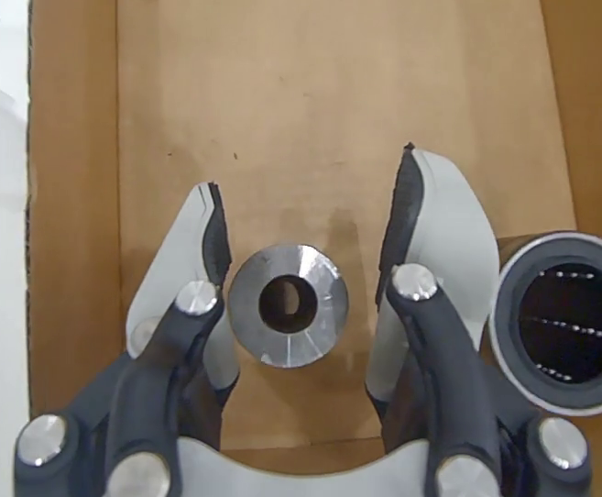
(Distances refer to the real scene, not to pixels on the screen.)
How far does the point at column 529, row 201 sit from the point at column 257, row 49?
Roughly 142 mm.

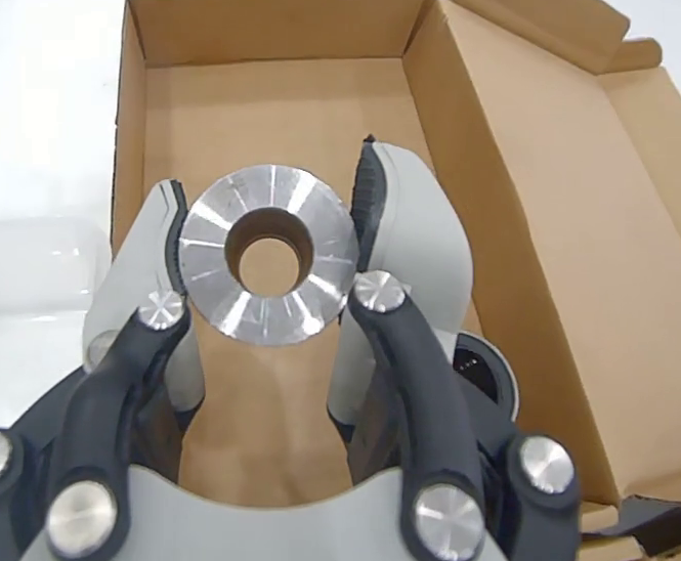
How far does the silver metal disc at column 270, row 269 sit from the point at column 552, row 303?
Roughly 156 mm.

